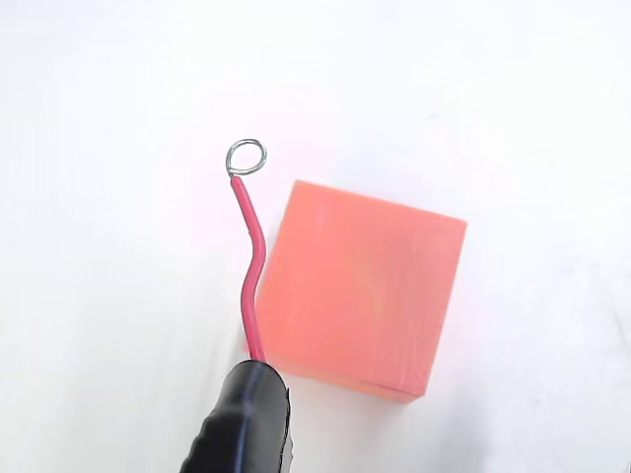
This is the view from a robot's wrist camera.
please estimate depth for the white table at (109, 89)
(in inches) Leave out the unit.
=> 9.6
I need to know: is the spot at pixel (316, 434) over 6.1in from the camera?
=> Yes
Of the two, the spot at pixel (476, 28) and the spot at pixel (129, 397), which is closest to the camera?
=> spot at pixel (129, 397)
